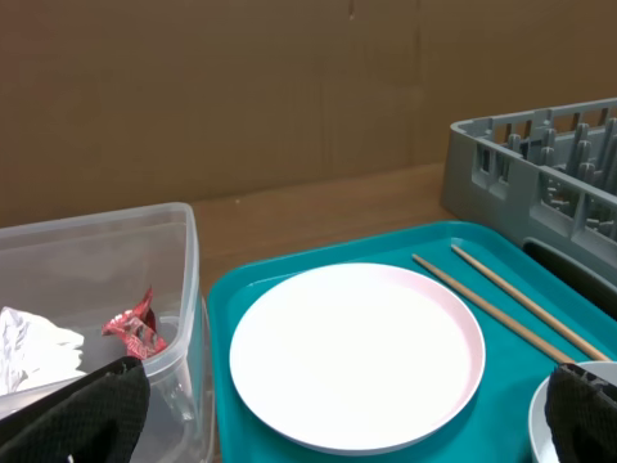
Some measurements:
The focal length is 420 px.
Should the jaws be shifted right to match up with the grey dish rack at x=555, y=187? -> Yes
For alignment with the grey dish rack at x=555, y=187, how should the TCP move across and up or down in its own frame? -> Aligning the claw with the grey dish rack at x=555, y=187 in gripper coordinates takes 0.190 m to the right and 0.058 m down.
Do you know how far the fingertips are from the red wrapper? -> Close to 0.240 m.
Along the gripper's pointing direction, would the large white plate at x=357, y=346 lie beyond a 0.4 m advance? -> No
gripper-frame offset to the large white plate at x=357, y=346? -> Shift 0.007 m to the right, 0.149 m down and 0.182 m forward.
